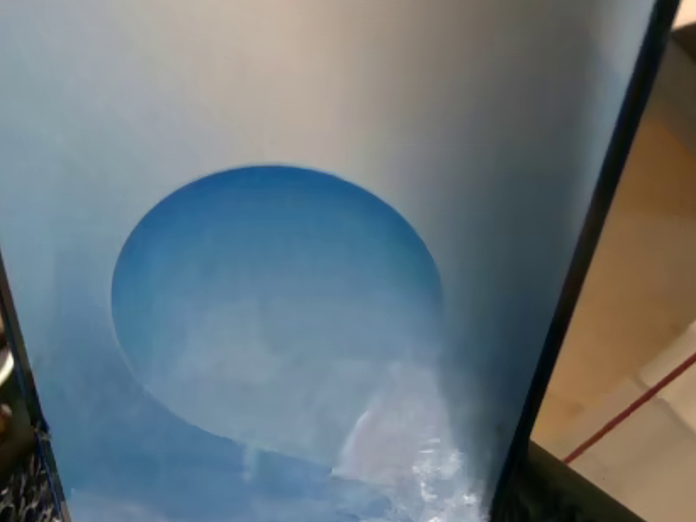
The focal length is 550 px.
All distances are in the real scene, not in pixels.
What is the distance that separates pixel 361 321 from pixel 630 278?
96.3cm

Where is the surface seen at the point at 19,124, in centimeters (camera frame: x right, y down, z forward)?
(-3.8, -1.6, 6.0)

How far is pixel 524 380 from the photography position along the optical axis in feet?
0.26

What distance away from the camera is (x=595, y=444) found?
3.08 meters

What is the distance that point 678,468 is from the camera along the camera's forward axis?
2.83 m

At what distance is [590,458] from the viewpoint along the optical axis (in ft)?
10.11

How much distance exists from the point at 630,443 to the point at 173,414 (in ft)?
11.29

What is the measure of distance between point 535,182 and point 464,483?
48 millimetres

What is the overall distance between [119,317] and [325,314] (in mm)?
28

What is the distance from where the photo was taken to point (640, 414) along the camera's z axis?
301.4 cm

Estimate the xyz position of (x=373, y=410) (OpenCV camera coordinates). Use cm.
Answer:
(0.3, 2.2, 8.1)

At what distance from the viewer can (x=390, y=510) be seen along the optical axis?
0.09 metres

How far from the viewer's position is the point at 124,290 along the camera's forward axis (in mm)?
70

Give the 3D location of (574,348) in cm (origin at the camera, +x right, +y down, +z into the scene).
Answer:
(37.2, 14.5, 95.8)

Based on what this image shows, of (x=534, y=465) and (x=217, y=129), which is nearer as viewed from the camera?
(x=217, y=129)

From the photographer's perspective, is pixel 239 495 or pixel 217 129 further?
pixel 239 495

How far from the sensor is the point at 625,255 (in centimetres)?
92.3

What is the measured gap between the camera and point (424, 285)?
0.07 meters
